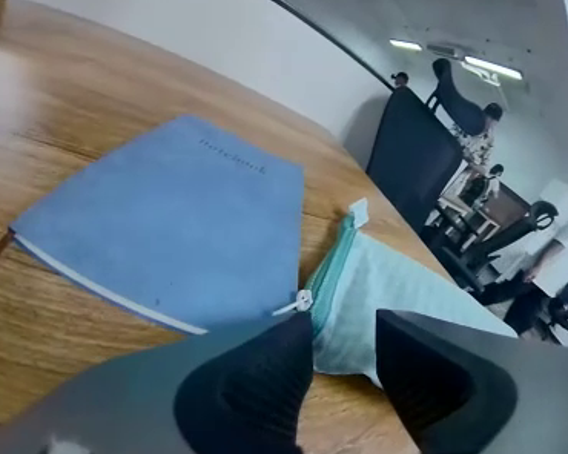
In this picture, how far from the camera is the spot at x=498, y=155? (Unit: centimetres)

289.8 centimeters.

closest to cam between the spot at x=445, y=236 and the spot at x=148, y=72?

The spot at x=148, y=72.

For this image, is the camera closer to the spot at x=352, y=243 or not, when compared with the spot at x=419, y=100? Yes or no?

Yes.

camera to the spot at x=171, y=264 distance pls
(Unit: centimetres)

12.4 centimeters.

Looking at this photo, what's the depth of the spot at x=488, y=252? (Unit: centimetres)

106.5 centimeters.

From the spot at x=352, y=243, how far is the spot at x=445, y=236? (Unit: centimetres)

144.3 centimeters.

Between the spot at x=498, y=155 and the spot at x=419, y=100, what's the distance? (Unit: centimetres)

421.8 centimeters.

